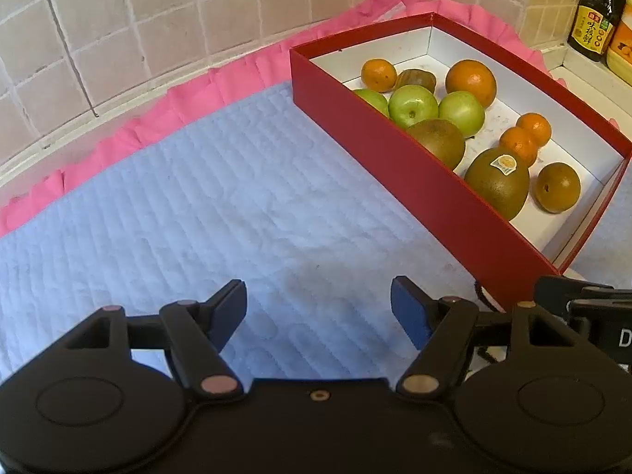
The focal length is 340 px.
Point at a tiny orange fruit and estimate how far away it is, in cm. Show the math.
Position in the image: (378, 73)
Opposite edges: (361, 75), (397, 75)
Apparent size = 397 − 361 = 36 px
Physical size ≈ 3.8 cm
Distance = focal length × physical size / apparent size = 340 × 3.8 / 36 = 35.9 cm
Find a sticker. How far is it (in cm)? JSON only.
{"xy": [503, 163], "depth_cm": 23.2}
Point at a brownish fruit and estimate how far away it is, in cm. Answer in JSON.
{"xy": [437, 136], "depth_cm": 25.6}
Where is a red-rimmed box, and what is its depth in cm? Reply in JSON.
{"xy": [503, 254], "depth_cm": 19.5}
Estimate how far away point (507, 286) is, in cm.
20.2
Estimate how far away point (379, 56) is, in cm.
38.5
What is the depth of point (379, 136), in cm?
25.4
